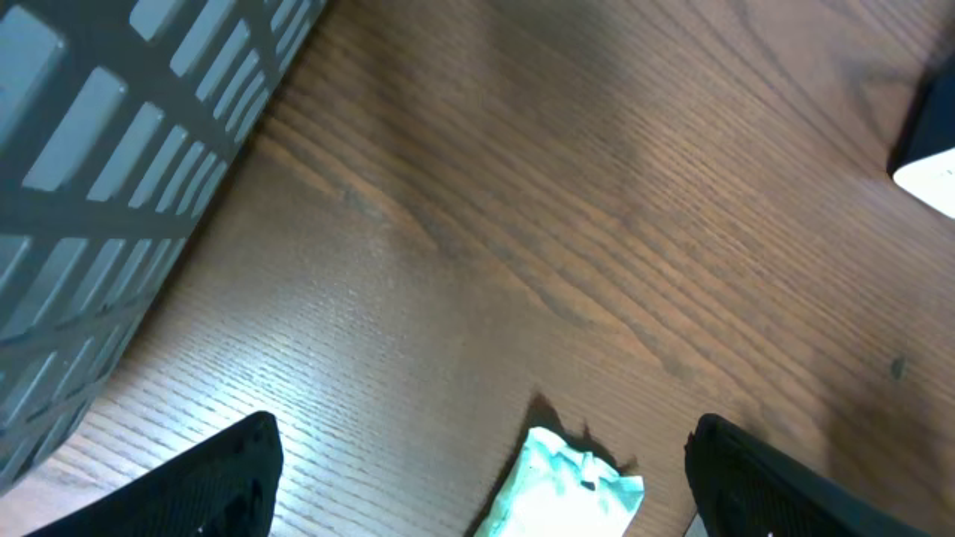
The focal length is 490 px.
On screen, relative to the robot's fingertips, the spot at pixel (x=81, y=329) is higher.
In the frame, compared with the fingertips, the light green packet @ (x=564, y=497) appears lower.
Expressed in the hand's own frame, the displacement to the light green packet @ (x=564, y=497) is 4.6 cm to the right, 15.7 cm down and 11.3 cm forward.
